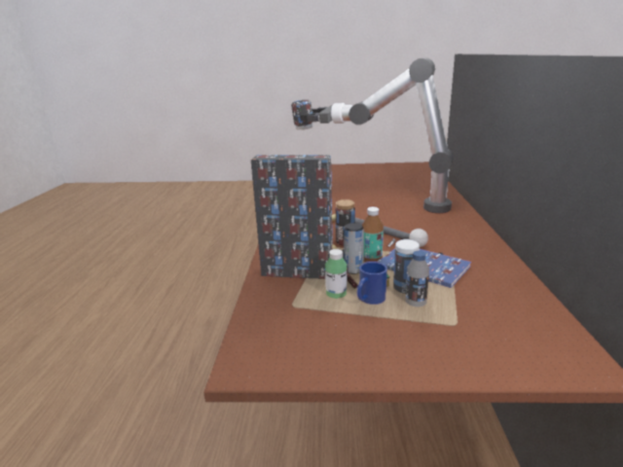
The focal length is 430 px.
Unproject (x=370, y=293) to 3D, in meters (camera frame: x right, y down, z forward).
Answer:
(0.141, 0.143, 1.023)

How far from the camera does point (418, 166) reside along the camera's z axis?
2232 mm

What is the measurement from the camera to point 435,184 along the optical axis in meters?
1.575

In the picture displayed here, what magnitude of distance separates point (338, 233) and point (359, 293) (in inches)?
14.86

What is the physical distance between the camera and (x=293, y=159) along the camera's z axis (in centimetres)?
104.7

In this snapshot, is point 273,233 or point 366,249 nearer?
point 273,233

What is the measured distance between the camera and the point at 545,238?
1.252 m

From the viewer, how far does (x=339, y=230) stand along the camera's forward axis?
133.7 cm

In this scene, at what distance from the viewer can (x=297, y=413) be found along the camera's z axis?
1.698m

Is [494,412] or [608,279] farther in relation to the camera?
[494,412]

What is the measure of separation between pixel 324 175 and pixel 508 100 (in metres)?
0.860

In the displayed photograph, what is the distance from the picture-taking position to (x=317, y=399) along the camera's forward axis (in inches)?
30.95

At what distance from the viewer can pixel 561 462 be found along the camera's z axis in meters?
1.188

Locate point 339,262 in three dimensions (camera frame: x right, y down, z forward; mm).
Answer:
(67, 70, 1038)

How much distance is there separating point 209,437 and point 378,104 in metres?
1.383

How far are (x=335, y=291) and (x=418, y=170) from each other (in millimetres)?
1289

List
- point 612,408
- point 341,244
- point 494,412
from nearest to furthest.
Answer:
point 612,408, point 341,244, point 494,412
